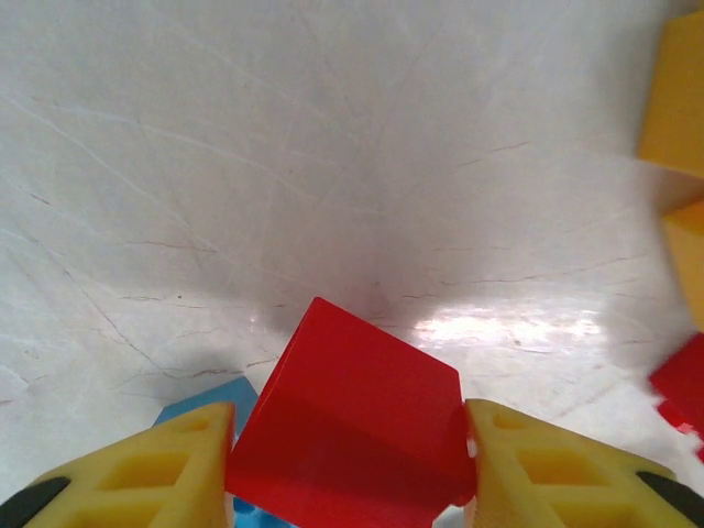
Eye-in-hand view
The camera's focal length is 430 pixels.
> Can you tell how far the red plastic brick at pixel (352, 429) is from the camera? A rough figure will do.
approx. 7 cm
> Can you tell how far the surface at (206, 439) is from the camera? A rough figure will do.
approx. 7 cm
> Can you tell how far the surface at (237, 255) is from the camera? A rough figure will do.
approx. 12 cm
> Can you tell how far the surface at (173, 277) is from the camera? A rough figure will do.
approx. 12 cm
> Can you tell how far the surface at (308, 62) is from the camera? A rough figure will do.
approx. 10 cm
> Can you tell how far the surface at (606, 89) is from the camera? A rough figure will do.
approx. 9 cm
